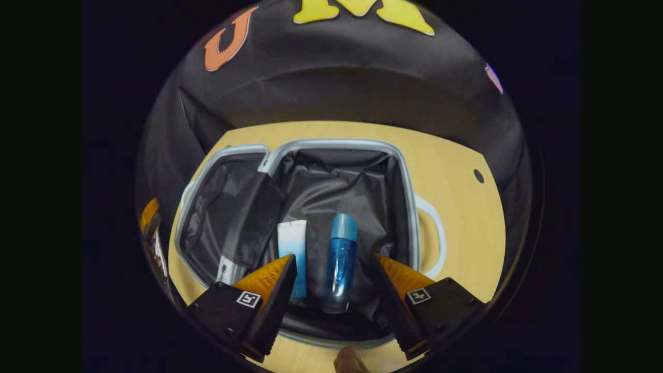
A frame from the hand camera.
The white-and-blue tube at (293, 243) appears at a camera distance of 25 centimeters.
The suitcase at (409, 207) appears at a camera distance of 21 centimeters.
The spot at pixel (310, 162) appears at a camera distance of 33 centimeters.
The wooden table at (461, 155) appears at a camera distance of 37 centimeters.
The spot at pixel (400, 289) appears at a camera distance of 9 centimeters.
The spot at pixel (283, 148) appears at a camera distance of 29 centimeters.
